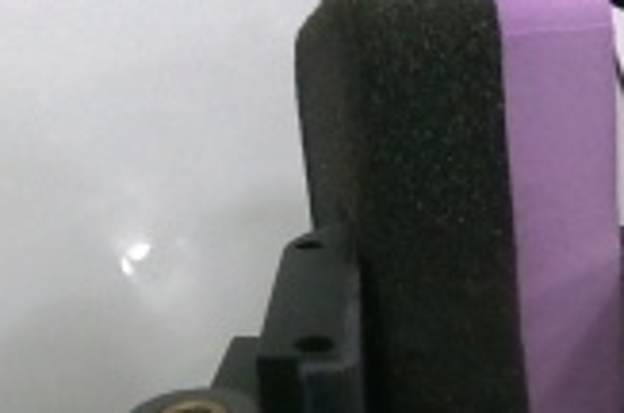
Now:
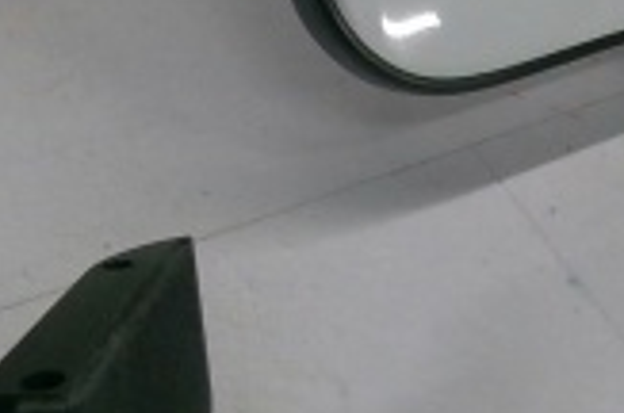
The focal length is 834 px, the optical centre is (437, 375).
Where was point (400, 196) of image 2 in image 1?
out of view
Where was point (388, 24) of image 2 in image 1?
out of view
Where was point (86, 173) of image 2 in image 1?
out of view
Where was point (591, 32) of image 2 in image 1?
out of view
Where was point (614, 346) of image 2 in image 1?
out of view
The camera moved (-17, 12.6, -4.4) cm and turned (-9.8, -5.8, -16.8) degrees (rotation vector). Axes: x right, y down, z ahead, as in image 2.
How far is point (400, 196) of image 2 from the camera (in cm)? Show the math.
In image 1: out of view, so can't triangulate
Estimated depth ≈ 18.6 cm
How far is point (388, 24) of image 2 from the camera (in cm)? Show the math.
In image 1: out of view, so can't triangulate
Estimated depth ≈ 15.4 cm
